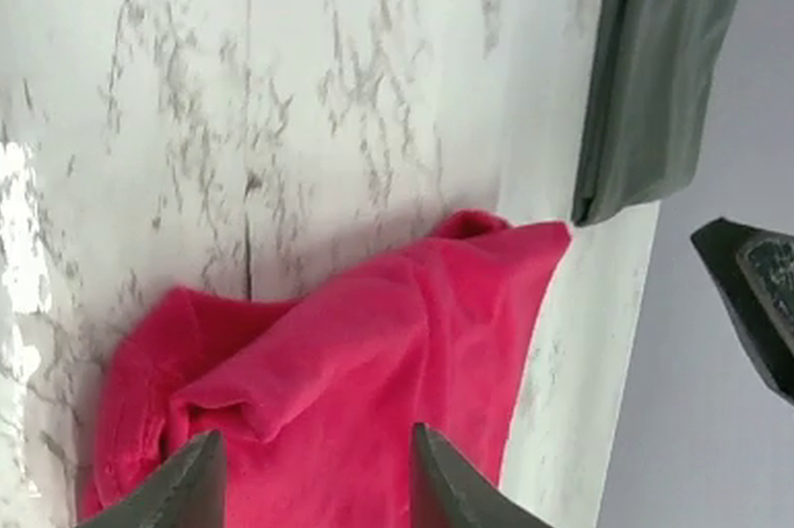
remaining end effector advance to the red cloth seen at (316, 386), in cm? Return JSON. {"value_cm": 4.5}
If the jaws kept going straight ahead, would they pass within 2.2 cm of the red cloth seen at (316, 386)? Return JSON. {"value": false}
